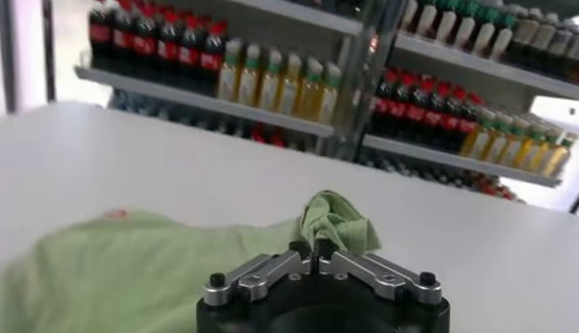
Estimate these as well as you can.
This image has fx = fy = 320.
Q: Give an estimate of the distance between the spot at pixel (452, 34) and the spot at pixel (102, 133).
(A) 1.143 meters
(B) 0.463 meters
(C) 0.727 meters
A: A
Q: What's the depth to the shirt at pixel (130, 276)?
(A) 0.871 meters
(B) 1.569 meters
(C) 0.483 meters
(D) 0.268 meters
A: D
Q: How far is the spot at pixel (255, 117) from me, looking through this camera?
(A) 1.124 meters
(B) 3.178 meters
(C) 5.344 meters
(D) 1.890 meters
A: A
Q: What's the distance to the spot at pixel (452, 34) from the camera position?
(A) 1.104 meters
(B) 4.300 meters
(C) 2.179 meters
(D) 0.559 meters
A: A
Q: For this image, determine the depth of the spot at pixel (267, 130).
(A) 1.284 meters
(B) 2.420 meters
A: A
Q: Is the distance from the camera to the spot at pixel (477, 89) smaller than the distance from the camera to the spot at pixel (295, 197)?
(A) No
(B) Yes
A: A
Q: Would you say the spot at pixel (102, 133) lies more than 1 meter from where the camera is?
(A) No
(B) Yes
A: A
